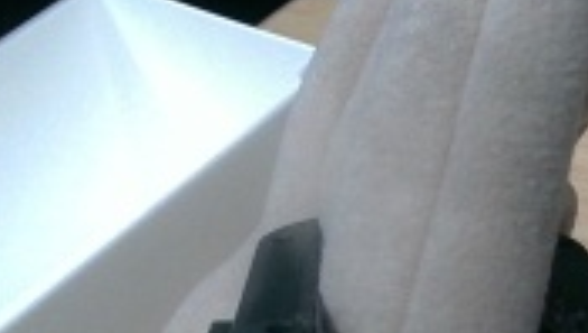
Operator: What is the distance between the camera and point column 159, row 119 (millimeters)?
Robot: 493 mm.
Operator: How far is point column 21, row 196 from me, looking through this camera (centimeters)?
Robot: 45 cm.
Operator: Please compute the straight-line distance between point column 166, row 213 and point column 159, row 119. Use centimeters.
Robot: 24 cm.
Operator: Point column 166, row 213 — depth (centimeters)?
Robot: 26 cm.
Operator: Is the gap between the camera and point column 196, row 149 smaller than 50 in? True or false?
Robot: True.
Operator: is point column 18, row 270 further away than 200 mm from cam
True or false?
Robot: True.
